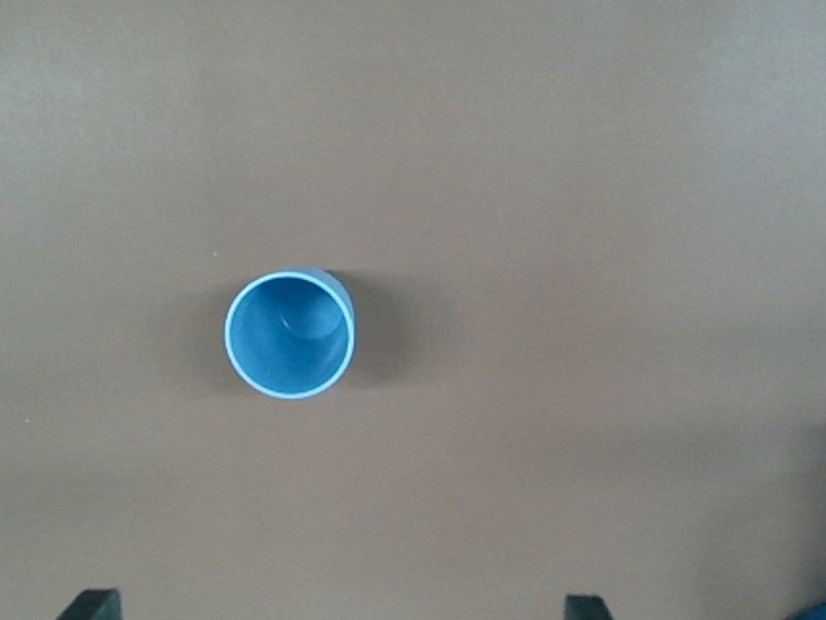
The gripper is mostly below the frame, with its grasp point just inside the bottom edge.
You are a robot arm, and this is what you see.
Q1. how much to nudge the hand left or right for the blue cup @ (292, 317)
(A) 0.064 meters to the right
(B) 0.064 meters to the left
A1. (B) 0.064 meters to the left

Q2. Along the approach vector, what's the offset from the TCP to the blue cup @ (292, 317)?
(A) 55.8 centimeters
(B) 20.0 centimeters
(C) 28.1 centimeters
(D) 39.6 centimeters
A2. (D) 39.6 centimeters

